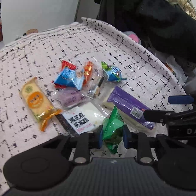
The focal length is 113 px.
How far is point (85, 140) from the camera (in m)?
0.083
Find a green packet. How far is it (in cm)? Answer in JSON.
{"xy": [112, 128], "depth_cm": 12.2}
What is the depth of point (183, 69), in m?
0.455
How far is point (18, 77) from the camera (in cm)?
17.6
